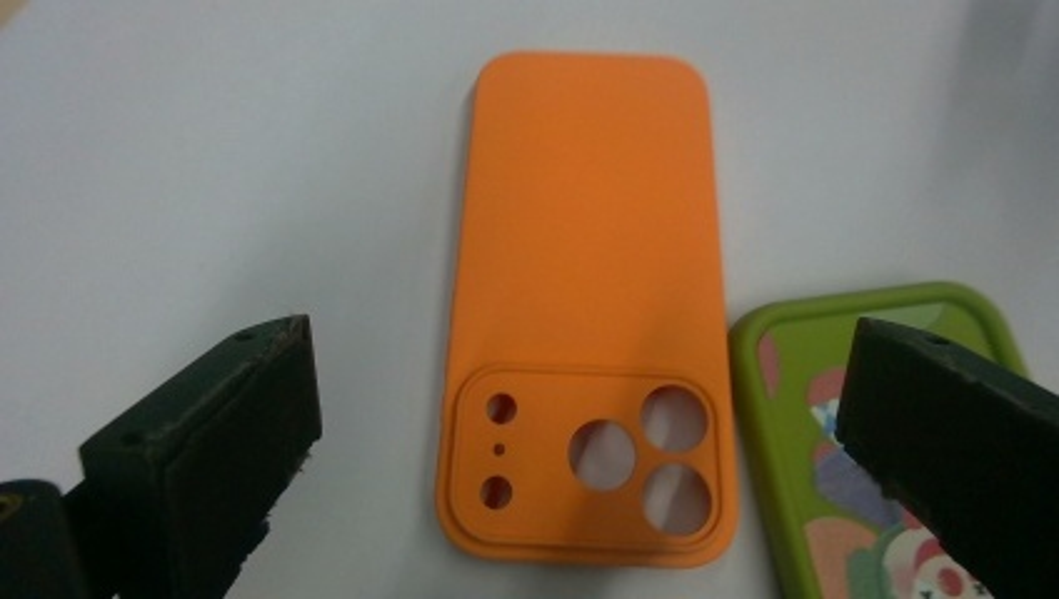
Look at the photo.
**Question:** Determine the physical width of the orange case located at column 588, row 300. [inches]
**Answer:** Around 2.9 in, I'd say.

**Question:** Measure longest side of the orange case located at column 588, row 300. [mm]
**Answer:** I make the orange case located at column 588, row 300 about 150 mm.

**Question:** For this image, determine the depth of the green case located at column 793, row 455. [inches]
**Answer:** The depth is 5.3 in.

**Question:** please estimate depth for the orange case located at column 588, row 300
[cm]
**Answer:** It's roughly 14.8 cm from the lens.

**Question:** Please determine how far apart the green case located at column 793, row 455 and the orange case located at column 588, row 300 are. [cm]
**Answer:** Close to 6.5 cm.

